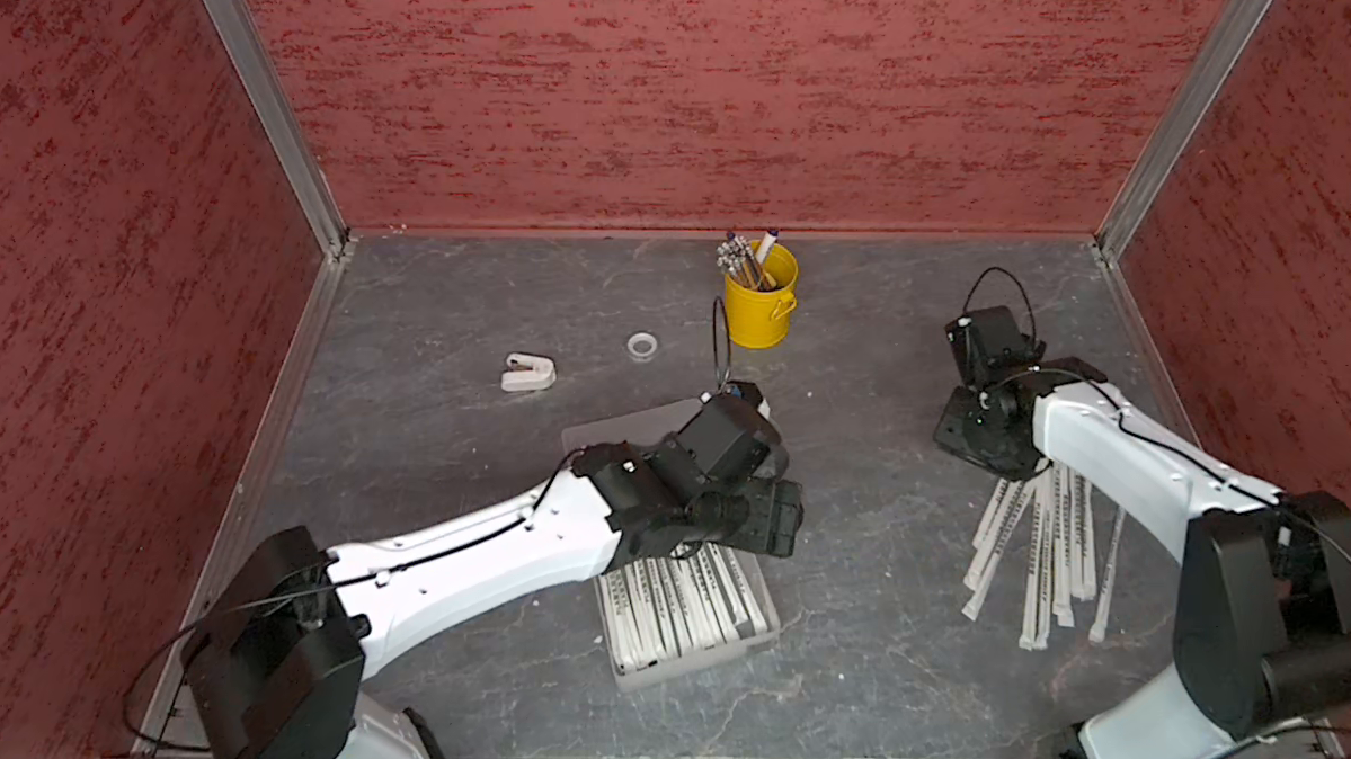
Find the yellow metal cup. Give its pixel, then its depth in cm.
(754, 317), 106.0 cm
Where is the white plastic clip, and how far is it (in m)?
(523, 373), 1.054 m
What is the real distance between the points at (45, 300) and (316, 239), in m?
0.533
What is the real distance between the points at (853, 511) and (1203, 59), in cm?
71.0
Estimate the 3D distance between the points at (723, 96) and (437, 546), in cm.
75.3
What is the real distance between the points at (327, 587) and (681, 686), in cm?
48.5
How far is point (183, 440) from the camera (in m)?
0.909
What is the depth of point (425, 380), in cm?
106.7
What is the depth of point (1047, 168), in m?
1.179
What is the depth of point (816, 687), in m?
0.832
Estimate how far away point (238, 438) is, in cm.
102.6
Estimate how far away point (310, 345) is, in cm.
113.8
